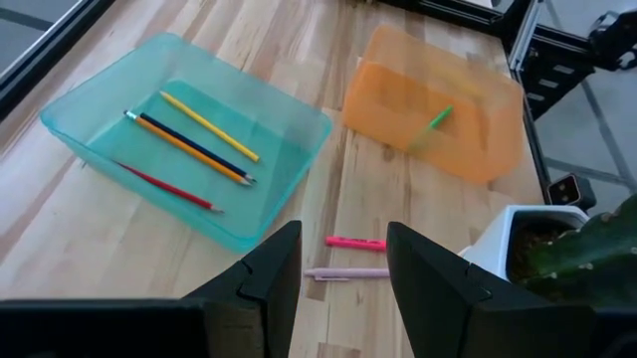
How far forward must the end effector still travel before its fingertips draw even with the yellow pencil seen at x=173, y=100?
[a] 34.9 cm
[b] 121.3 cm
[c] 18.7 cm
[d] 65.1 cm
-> a
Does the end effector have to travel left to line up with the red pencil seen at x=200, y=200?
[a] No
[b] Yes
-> b
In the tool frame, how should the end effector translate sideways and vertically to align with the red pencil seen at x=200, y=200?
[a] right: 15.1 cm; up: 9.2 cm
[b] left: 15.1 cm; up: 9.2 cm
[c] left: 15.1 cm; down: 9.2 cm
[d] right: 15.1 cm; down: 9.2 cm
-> c
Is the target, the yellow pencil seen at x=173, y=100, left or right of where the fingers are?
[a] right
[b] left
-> b
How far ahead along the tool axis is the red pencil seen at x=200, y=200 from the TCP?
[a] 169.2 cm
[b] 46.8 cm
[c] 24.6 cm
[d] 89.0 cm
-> c
